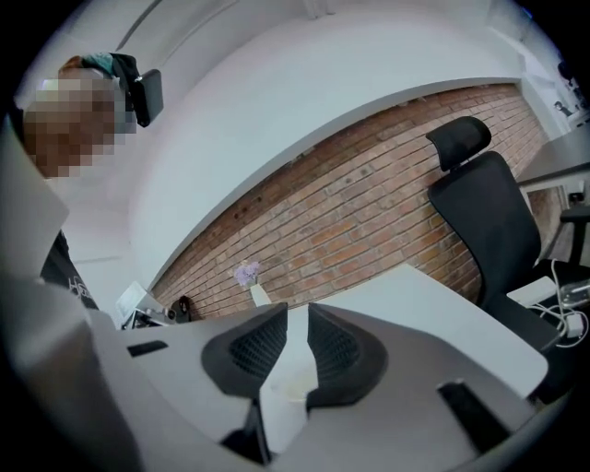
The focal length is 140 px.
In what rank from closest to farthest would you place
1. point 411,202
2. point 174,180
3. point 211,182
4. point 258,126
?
1. point 411,202
2. point 258,126
3. point 211,182
4. point 174,180

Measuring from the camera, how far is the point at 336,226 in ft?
2.141

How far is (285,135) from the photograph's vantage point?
0.567 metres

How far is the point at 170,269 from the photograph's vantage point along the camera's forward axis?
1.248m

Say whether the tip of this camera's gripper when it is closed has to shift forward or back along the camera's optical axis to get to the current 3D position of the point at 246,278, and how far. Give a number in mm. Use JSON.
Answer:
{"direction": "forward", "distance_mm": 527}

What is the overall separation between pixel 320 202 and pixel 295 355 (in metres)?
0.640

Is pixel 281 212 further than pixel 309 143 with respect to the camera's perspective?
Yes

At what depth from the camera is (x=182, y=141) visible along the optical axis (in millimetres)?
877

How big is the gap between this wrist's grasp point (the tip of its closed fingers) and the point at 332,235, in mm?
588

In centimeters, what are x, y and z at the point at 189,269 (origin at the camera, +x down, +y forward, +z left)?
(30.6, 108.6, 98.4)

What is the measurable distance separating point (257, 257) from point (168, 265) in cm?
114.1

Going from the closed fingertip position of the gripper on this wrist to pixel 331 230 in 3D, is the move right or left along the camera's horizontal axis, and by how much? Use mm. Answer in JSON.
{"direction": "right", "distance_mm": 179}

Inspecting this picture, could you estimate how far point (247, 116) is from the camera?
0.636 meters

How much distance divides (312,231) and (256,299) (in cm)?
44.7

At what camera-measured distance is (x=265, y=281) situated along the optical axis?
2.634 ft

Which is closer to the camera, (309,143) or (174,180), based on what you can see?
(309,143)

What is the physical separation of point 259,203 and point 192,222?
495mm

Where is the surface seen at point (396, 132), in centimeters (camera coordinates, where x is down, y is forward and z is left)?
(-54.2, 52.6, -52.4)

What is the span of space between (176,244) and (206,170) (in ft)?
2.106

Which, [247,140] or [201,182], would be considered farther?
[201,182]

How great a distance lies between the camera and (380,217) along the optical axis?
1.917 feet

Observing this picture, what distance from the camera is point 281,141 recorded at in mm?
575

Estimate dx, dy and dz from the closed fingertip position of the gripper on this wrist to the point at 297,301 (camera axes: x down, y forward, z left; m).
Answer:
(0.313, 0.630, -0.015)

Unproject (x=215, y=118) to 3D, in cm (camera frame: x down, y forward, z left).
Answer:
(-84.4, 73.1, 57.5)

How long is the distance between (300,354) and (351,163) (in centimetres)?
81.2

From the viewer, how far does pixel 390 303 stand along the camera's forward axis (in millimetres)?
361

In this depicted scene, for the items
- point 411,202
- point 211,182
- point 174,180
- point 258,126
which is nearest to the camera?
point 411,202
